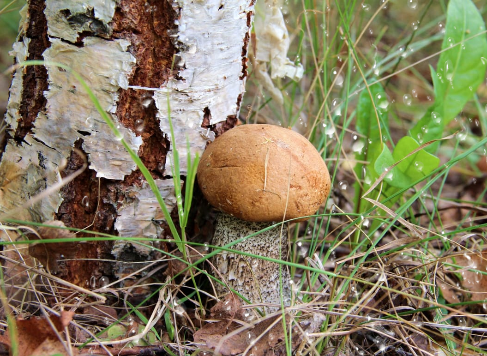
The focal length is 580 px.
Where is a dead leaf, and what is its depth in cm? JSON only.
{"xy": [53, 248], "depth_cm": 30.1}
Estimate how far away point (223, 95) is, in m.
0.340
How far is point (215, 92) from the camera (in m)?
0.334
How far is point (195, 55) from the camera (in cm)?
31.6
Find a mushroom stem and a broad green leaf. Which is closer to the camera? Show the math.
Mushroom stem: at (249, 267), depth ~ 32.8 cm
Broad green leaf: at (368, 139), depth ~ 40.4 cm
Compare the depths: 32.8 < 40.4
Closer to the camera: mushroom stem
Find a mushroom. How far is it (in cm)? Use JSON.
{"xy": [258, 202], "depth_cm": 29.8}
